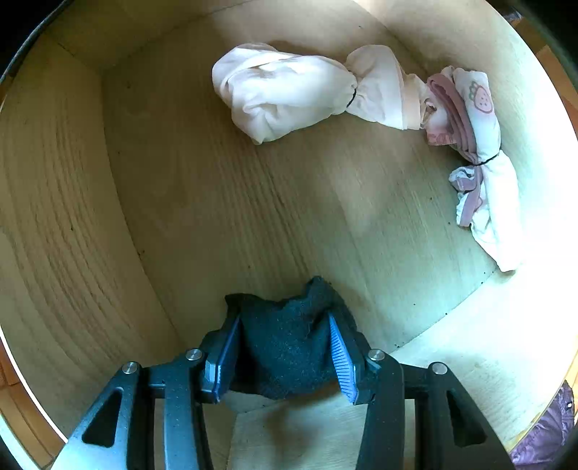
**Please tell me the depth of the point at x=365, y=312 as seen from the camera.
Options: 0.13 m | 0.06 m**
0.13 m

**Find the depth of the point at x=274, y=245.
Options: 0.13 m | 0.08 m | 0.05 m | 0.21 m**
0.13 m

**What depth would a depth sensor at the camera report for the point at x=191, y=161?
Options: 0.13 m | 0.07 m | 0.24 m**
0.13 m

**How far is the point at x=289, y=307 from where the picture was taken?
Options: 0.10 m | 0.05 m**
0.10 m

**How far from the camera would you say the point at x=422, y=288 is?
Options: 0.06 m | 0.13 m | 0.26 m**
0.13 m

